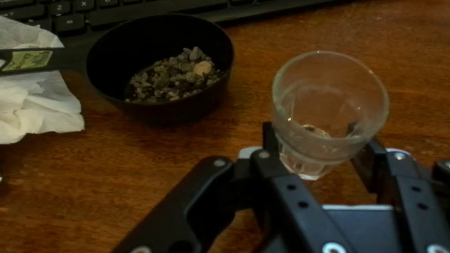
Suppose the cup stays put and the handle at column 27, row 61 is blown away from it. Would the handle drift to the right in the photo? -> no
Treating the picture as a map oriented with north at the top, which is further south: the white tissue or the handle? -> the white tissue
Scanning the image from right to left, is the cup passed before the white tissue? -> yes
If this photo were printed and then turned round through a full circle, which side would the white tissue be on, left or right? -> left
